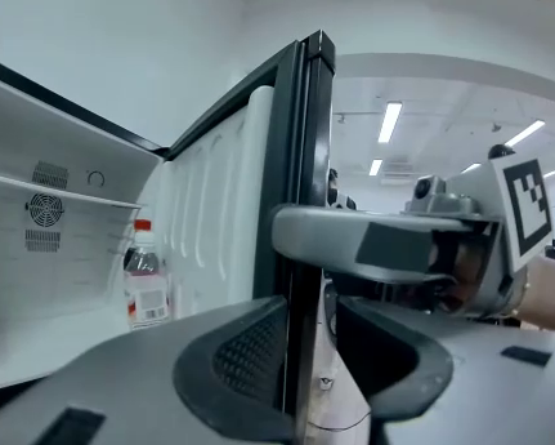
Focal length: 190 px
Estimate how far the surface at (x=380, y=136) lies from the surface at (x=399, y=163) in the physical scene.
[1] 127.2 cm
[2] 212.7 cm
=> [2] 212.7 cm
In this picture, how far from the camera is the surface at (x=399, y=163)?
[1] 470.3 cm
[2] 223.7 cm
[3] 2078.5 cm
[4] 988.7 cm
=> [1] 470.3 cm
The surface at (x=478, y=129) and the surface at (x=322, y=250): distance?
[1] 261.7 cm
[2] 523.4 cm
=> [2] 523.4 cm
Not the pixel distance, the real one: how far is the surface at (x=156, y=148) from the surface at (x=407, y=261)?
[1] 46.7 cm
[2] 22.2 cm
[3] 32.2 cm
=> [1] 46.7 cm
